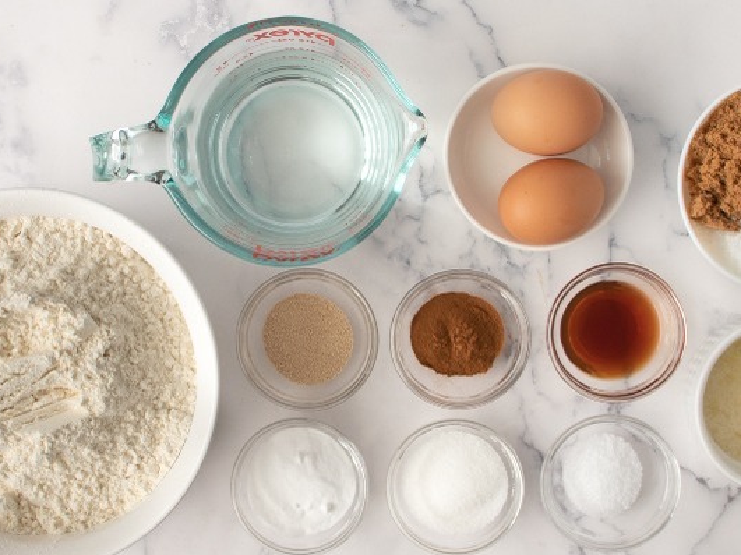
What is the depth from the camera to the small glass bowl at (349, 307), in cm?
69.3
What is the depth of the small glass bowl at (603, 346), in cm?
69.1
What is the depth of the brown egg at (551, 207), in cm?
64.3
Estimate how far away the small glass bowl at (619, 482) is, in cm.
69.3
